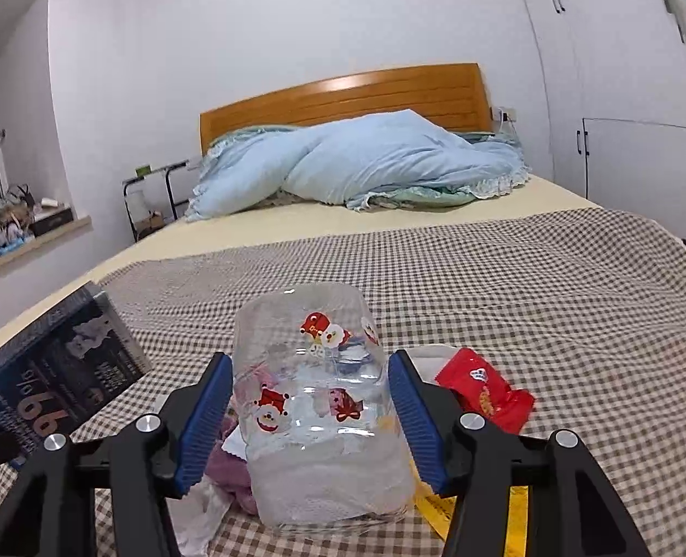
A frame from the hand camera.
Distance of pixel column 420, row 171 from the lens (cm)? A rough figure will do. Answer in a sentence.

In this image, the depth of pixel column 420, row 171 is roughly 97cm.

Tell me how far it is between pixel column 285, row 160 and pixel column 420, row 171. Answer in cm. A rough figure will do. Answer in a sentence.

The Euclidean distance from pixel column 285, row 160 to pixel column 420, row 171 measures 62cm.

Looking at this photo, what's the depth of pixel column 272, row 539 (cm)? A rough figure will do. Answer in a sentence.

The camera is separated from pixel column 272, row 539 by 18cm.

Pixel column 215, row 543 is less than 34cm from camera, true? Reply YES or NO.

YES

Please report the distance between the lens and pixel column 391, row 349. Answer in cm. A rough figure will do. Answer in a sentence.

Pixel column 391, row 349 is at a depth of 38cm.

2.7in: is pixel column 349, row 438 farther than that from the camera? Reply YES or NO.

YES

